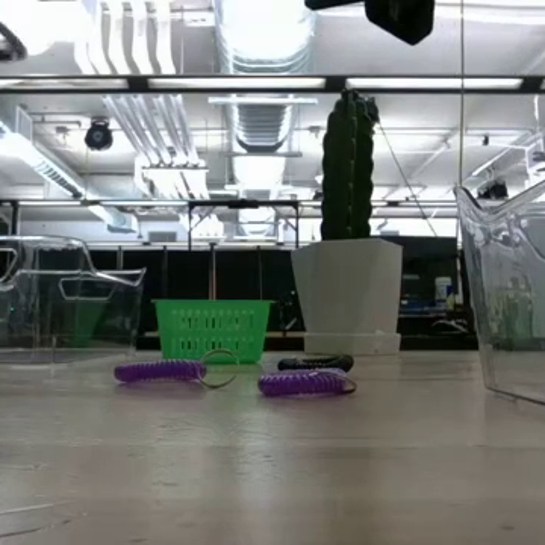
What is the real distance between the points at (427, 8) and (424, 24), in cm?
1.3
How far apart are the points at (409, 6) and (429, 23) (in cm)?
2.5
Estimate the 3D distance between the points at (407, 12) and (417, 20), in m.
0.034
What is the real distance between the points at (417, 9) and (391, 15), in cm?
3.7
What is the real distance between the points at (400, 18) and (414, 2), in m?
0.016
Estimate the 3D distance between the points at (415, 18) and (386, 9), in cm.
5.5
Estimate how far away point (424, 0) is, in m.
0.371
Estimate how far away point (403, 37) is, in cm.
40.5
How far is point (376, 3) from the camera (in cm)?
41.9
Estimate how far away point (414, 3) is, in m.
0.394
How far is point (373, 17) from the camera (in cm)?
42.4
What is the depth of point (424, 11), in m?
0.377
